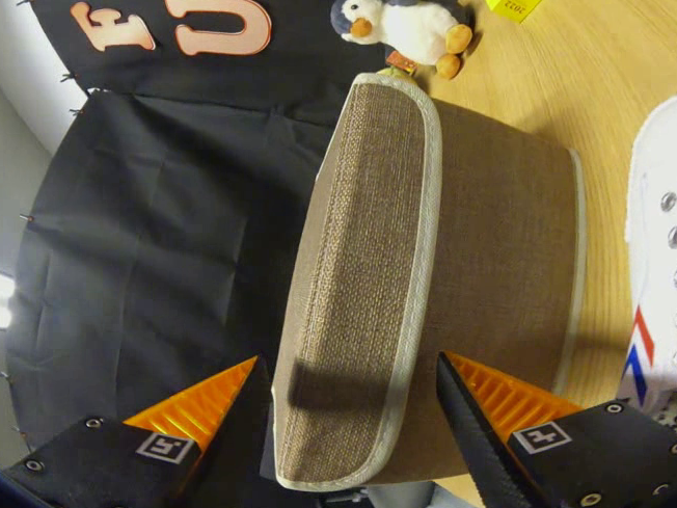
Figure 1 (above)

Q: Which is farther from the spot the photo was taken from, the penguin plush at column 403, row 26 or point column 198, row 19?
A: point column 198, row 19
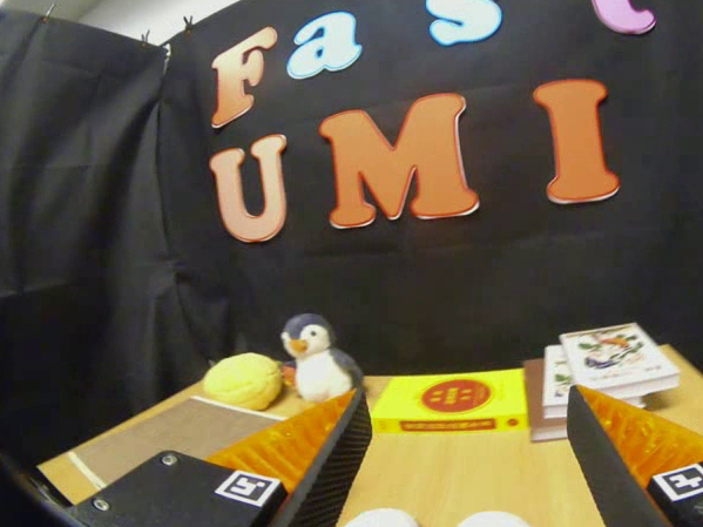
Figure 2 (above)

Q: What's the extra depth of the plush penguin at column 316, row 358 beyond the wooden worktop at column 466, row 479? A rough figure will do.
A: approx. 29 cm
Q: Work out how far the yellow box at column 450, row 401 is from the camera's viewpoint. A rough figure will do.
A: approx. 61 cm
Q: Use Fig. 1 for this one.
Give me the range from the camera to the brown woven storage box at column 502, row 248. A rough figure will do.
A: approx. 17 cm
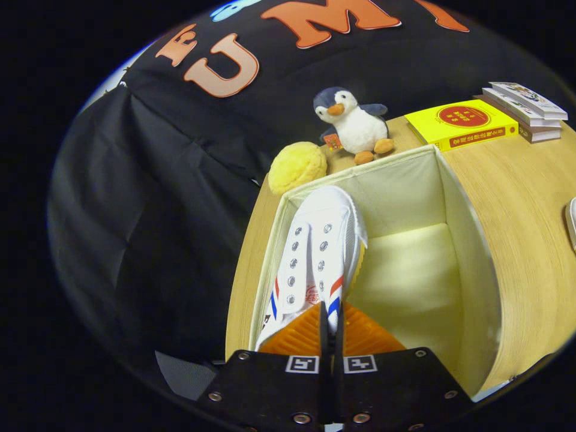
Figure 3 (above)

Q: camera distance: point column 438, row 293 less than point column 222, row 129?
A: yep
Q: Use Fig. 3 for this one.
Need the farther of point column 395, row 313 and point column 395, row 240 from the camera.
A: point column 395, row 240
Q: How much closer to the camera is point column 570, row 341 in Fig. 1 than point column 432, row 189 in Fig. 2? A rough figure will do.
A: 64 cm
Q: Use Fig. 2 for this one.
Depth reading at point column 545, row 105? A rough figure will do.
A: approx. 68 cm
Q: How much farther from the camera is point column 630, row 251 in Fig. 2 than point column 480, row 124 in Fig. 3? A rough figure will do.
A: 44 cm
